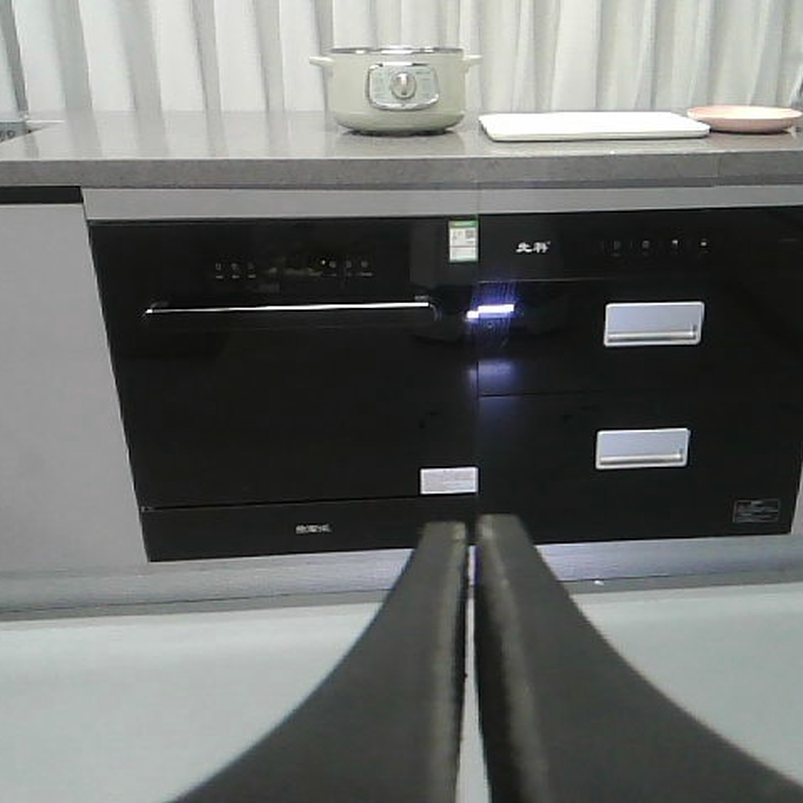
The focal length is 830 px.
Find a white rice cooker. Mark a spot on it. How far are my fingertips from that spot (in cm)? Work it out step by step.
Where the fingertips would meet: at (464, 572), depth ~ 12.0 cm
White rice cooker: at (385, 91), depth ~ 136.6 cm
Forward = object depth - fingertip depth = 136.6 - 12.0 = 124.6 cm
Right of the fingertips ~ -12.7 cm
Down from the fingertips ~ -48.3 cm
Distance = sqrt(forward**2 + right**2 + down**2) = sqrt(124.6**2 + (-12.7)**2 + (-48.3)**2) = 134.2 cm
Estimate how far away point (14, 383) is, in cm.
132.6
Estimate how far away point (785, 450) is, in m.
1.490
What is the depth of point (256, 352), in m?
1.335
